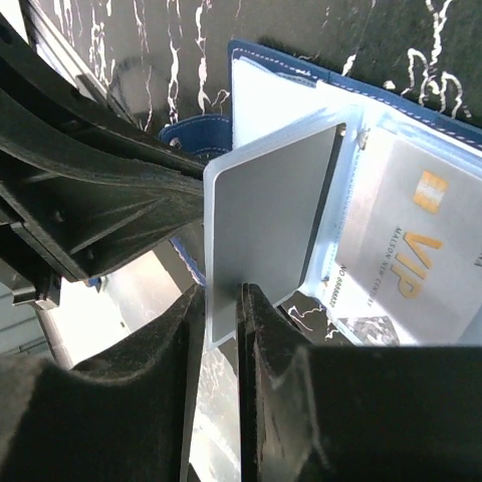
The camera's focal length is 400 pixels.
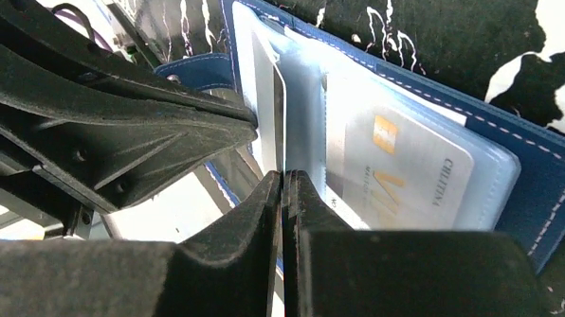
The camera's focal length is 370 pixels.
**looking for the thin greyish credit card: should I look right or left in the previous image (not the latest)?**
Right

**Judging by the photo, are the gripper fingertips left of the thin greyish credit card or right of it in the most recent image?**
Left

